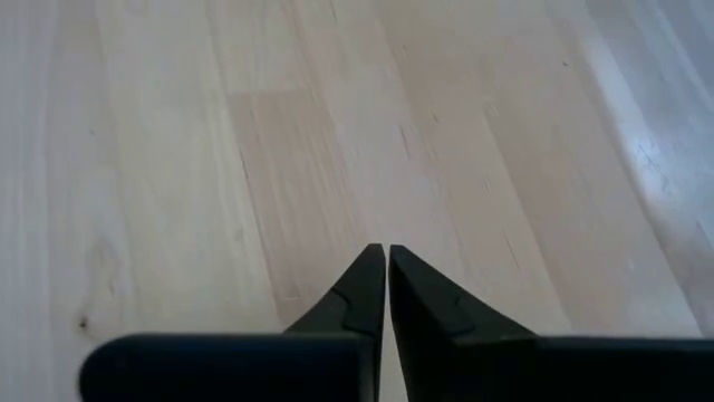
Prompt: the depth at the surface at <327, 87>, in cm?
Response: Looking through the camera, the surface at <327, 87> is about 18.5 centimetres away.

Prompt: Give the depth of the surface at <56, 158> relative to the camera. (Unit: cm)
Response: Relative to the camera, the surface at <56, 158> sits at a depth of 13.8 centimetres.

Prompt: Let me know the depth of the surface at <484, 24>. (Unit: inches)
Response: In this image, the depth of the surface at <484, 24> is roughly 9.3 inches.

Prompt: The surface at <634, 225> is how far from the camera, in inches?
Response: The camera is separated from the surface at <634, 225> by 8.8 inches.

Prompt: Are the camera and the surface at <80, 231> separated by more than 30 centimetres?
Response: no

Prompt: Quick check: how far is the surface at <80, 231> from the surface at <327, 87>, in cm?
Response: Going straight from the surface at <80, 231> to the surface at <327, 87> covers 12.3 centimetres.

